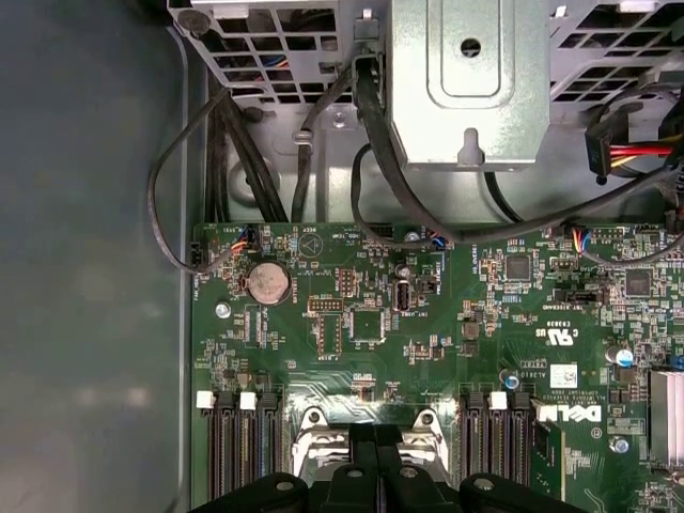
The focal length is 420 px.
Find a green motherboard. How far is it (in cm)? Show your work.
Pixel: (336, 323)
Opposite edges: (192, 364), (662, 371)
Apparent size = √((662 − 192)² + (371 − 364)²) = 470 px
Actual size ≈ 22.9 cm
Distance = focal length × actual size ÷ apparent size = 420 × 22.9 ÷ 470 = 20.5 cm
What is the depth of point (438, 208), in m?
0.22
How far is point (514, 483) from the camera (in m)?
0.10
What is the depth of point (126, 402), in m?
0.16
